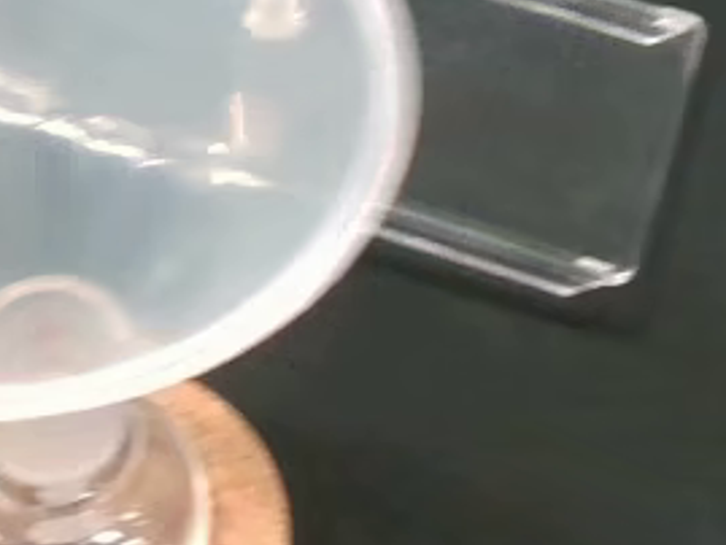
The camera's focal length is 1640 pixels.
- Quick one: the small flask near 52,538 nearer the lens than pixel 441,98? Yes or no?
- Yes.
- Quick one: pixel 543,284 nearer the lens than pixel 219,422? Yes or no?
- No.
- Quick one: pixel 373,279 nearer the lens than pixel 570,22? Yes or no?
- Yes.
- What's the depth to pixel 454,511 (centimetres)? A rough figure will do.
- About 33 cm.
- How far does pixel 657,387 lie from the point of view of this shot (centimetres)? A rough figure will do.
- About 36 cm.
